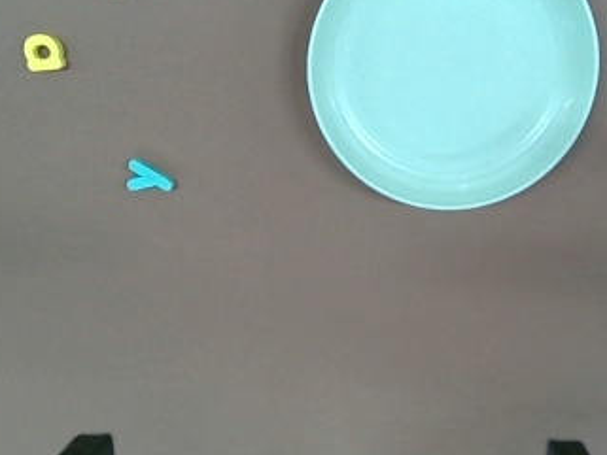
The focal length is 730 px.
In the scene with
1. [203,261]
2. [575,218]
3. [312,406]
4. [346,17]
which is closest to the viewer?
[346,17]

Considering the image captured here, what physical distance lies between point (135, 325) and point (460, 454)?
29.2 centimetres

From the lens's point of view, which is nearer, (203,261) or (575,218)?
(575,218)

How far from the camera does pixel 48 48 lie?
525 mm

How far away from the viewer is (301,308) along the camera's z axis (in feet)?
1.922

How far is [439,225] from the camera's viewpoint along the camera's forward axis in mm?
551

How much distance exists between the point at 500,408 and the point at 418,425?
70 mm

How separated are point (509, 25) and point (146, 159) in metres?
0.279

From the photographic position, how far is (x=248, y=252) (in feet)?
1.876

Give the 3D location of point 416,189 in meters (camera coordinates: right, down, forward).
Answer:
(0.083, -0.028, 0.527)

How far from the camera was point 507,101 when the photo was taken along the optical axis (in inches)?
20.00

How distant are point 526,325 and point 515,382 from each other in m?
0.053

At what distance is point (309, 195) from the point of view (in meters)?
0.551

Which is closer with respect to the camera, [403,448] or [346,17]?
[346,17]

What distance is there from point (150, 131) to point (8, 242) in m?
0.145

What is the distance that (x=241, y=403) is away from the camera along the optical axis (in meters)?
0.622

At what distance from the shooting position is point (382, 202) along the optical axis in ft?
1.800

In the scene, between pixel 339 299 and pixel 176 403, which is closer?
pixel 339 299

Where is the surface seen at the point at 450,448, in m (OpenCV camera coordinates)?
(0.126, 0.189, 0.623)

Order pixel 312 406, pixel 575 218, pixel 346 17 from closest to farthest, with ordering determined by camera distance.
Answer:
pixel 346 17, pixel 575 218, pixel 312 406

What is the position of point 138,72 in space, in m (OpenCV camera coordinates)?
(-0.115, -0.110, 0.528)

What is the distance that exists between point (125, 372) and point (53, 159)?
7.22 inches

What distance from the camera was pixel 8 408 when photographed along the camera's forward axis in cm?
64.0
